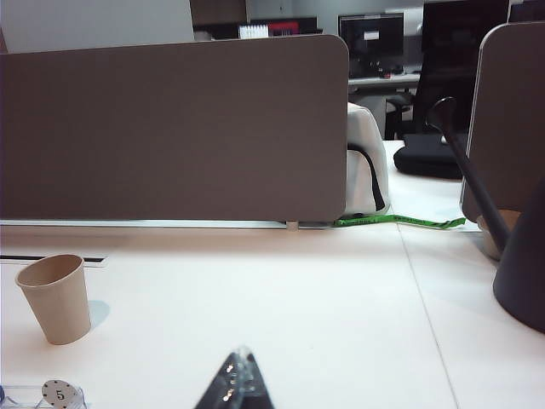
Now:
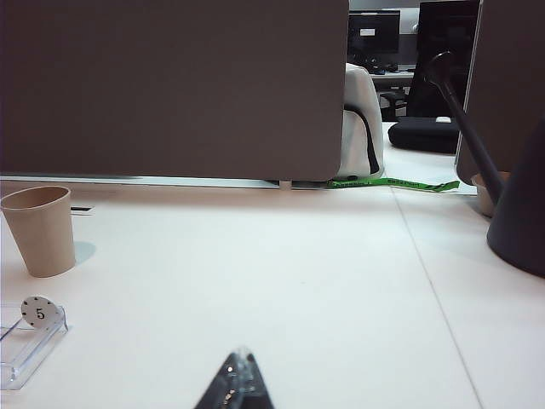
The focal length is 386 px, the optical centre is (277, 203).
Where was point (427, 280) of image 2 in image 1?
[433, 342]
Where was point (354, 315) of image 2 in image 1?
[362, 387]
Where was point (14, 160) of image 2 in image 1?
[27, 207]
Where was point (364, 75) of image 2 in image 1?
[366, 115]
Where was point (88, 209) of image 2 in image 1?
[100, 259]
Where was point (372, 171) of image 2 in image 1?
[378, 208]
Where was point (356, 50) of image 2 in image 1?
[360, 54]
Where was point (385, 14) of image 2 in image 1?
[388, 18]
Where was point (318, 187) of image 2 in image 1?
[324, 226]
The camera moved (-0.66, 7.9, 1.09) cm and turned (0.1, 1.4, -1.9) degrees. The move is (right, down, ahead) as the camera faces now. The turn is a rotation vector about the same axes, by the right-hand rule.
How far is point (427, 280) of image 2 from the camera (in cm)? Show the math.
Same point in image 1: (433, 342)
Lens distortion: small
With the camera's turn undone = (433, 342) rotated by (-0.1, -1.4, 1.9) degrees = (418, 346)
Shift in y = 346 - 280 = 66 px
Pixels from centre = 346 - 203 = 143 px
Depth = (focal length × move down - pixels from centre × move ahead) / shift = (386 × 7.9 - 143 × 1.09) / 66 = (3049.4 - 155.87) / 66 = 2893.53 / 66 = 43.8 cm
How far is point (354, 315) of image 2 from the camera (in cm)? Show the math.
Same point in image 1: (362, 387)
Lens distortion: small
With the camera's turn undone = (362, 387) rotated by (-0.1, -1.4, 1.9) degrees = (346, 389)
Shift in y = 389 - 315 = 74 px
Pixels from centre = 389 - 203 = 186 px
Depth = (focal length × move down - pixels from centre × move ahead) / shift = (386 × 7.9 - 186 × 1.09) / 74 = (3049.4 - 202.74) / 74 = 2846.66 / 74 = 38.5 cm
